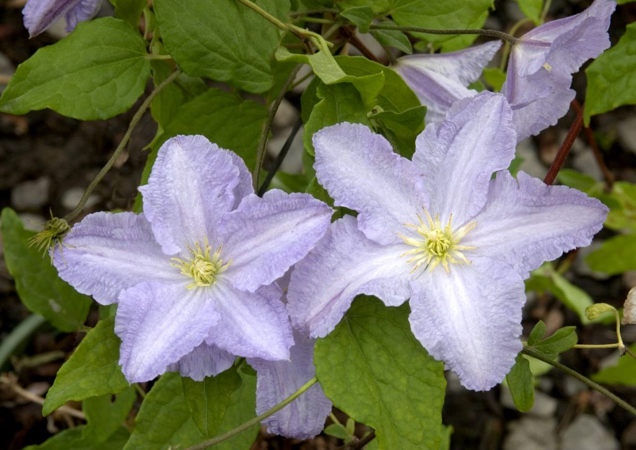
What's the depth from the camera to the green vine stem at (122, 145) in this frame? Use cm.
Approximately 43.6 cm.

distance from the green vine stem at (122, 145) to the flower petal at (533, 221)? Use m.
Best guess: 0.164 m.

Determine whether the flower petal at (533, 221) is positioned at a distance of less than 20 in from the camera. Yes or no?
yes

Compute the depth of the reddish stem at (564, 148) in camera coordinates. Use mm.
Somewhere near 447 mm.

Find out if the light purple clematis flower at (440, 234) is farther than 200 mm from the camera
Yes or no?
yes

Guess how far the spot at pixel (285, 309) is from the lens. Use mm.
391 mm.

